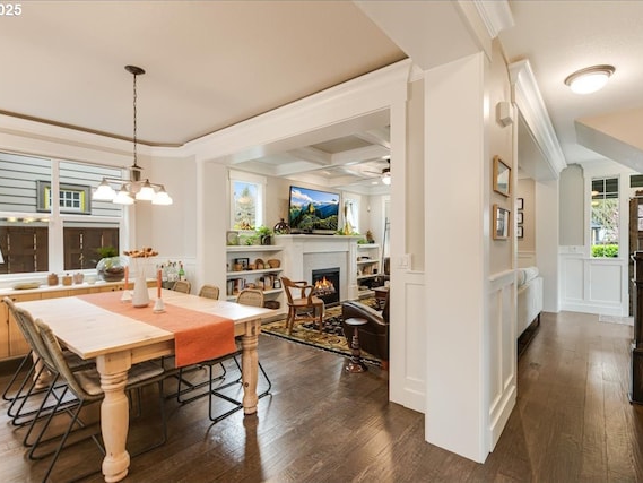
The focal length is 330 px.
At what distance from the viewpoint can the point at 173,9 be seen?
79.7 inches

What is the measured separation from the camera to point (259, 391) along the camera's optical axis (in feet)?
9.41

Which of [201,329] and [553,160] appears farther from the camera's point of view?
[553,160]

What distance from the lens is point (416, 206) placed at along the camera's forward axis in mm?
2470

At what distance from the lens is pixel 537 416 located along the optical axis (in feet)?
7.80

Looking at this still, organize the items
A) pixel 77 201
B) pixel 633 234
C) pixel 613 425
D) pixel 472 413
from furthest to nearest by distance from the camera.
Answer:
pixel 633 234
pixel 77 201
pixel 613 425
pixel 472 413

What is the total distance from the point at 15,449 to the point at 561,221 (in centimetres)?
755

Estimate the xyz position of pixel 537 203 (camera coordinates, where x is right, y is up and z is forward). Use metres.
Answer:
(3.82, 0.68, 5.70)

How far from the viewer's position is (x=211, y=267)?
15.2 feet

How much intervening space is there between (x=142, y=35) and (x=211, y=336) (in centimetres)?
210

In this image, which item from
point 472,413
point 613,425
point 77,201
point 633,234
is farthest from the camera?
point 633,234

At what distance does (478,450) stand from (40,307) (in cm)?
349

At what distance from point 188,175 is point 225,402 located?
331 centimetres

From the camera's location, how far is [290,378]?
314 centimetres

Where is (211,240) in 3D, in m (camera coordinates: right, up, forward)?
(-1.52, 0.01, 4.62)

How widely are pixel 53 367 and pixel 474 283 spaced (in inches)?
103

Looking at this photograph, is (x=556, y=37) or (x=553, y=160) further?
(x=553, y=160)

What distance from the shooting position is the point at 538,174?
16.8 feet

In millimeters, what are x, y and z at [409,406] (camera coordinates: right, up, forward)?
(681, -1271, 2515)

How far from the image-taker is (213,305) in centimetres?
282

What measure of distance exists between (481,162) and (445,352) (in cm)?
115

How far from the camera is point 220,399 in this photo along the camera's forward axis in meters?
2.75

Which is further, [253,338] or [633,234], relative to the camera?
[633,234]
